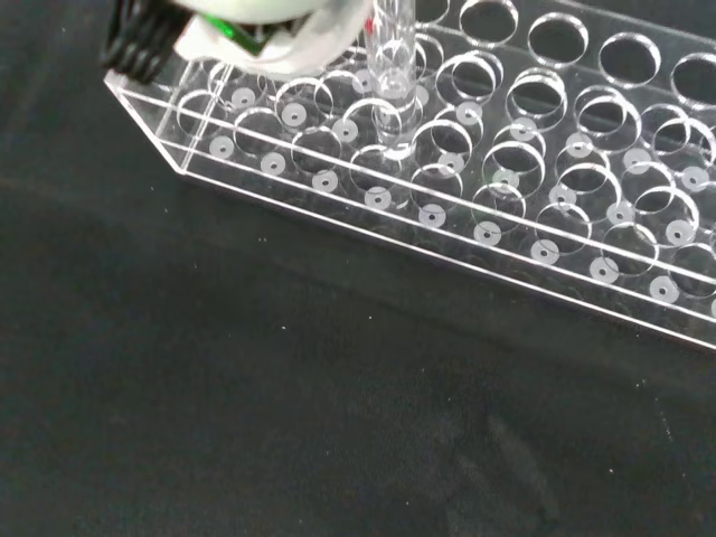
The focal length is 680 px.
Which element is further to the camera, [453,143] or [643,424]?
[453,143]

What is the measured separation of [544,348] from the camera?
0.27 metres

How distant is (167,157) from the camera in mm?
283

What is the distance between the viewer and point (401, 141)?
27.5 centimetres

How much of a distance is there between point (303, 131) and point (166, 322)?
10.0cm

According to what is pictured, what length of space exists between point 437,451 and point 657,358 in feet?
0.30

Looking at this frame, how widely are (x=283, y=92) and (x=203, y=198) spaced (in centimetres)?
5.8

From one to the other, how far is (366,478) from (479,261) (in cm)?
9.7

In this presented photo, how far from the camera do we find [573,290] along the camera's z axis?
275 mm

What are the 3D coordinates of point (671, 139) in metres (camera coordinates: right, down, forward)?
(0.128, -0.054, 0.285)

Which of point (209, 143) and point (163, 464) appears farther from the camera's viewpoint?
point (209, 143)

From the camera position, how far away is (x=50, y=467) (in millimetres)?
267

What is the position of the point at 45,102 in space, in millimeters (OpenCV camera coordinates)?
(-142, -75, 310)

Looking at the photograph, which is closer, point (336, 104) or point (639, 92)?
point (639, 92)

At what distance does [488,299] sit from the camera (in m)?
0.28

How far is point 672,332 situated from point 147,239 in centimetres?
21.6

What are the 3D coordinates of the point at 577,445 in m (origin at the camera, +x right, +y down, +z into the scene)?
(0.082, 0.067, 0.260)

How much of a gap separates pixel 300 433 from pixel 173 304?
7.4 cm

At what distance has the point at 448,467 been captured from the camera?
26.0 cm

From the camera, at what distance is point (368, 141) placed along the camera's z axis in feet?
0.95

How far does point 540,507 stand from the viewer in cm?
25.5
